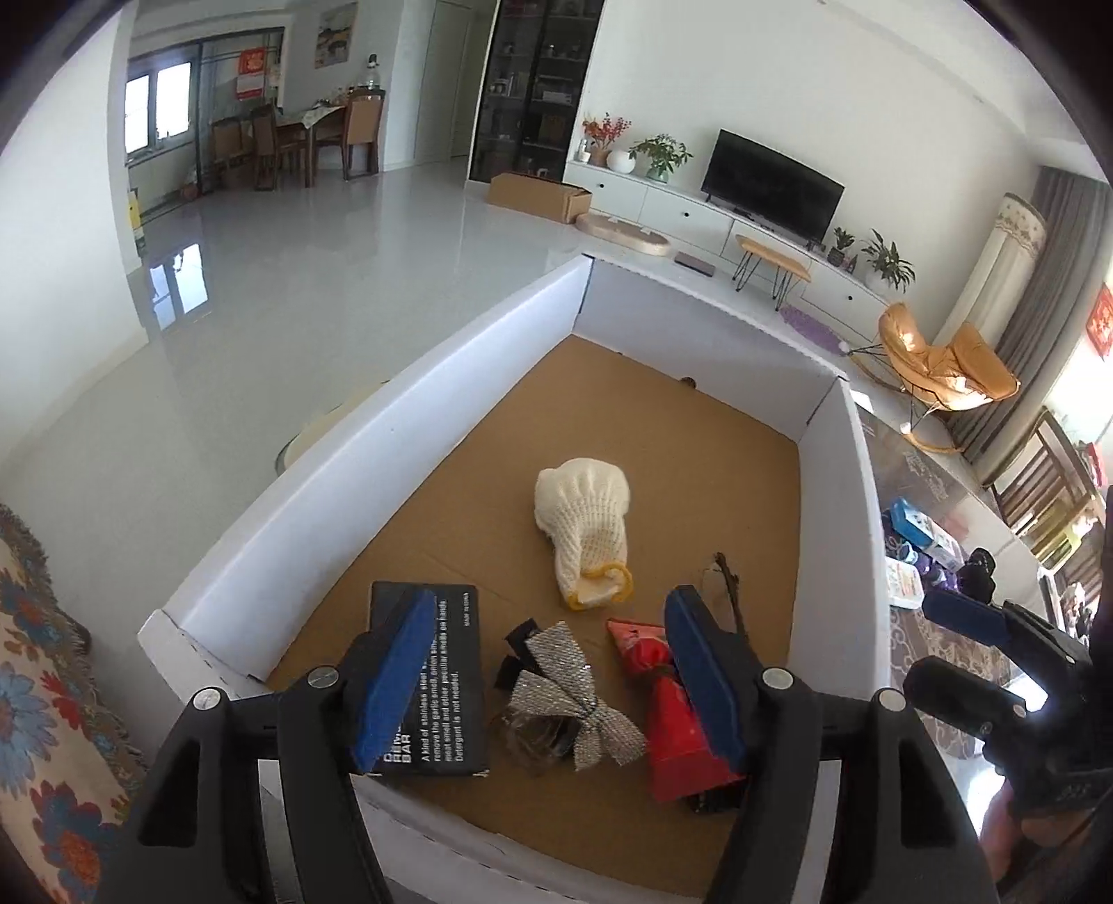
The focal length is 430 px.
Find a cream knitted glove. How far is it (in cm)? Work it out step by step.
Position in the image: (584, 535)
Endpoints: (581, 457), (584, 609)
Size in the image = √((584 - 581)² + (609 - 457)²) = 152 px
True size ≈ 9.9 cm
Distance from the camera = focal length · true size / size in the image = 430 · 9.9 / 152 = 28.0 cm
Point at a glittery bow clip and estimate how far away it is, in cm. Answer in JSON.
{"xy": [578, 695], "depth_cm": 18.7}
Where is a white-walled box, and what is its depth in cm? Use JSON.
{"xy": [389, 446], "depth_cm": 24.1}
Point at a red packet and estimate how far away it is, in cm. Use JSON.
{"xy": [672, 709], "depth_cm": 19.0}
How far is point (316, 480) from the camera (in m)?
0.189
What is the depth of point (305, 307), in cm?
149.4
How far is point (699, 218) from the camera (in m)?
2.311
